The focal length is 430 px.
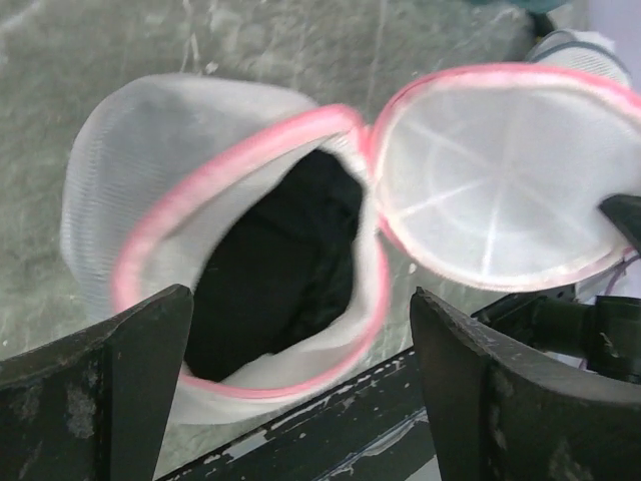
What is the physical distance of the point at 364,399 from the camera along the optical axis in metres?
0.373

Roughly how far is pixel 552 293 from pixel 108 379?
57.0cm

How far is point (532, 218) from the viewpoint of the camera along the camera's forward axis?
0.257 metres

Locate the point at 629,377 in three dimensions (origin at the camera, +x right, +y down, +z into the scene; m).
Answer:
(0.297, 0.131, 0.412)

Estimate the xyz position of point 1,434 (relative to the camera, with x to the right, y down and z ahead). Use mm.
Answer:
(-44, 27, 59)

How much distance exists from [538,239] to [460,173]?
0.065m

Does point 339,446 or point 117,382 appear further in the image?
point 339,446

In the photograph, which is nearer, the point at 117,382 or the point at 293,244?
the point at 117,382

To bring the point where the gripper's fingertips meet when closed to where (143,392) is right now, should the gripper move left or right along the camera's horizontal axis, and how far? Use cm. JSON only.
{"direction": "left", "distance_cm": 3.7}

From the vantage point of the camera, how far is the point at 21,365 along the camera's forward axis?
0.258 ft

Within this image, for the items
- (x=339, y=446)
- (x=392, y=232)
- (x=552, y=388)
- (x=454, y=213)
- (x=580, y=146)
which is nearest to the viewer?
(x=552, y=388)

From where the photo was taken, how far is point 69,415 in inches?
2.96

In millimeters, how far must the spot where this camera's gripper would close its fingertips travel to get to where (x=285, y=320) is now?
91

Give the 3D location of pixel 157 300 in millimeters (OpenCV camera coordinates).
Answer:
(-46, 17, 122)

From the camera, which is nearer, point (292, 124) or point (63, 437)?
point (63, 437)

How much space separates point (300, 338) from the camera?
0.780 ft

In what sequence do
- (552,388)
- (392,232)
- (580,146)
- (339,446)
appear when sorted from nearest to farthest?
(552,388) < (580,146) < (392,232) < (339,446)

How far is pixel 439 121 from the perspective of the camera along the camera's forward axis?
0.755 ft

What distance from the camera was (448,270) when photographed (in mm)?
295

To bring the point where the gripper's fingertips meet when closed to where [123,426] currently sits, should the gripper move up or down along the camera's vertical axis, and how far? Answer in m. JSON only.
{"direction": "down", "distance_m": 0.023}

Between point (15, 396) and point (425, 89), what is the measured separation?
0.207 metres

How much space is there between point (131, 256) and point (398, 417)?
0.301m

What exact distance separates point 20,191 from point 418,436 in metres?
0.377

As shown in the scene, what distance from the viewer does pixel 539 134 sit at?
8.41 inches

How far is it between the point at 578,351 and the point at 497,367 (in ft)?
1.547

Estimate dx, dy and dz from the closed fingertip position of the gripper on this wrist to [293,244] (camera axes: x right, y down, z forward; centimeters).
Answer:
(-0.7, -1.6, 8.6)

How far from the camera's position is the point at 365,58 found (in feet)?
1.204
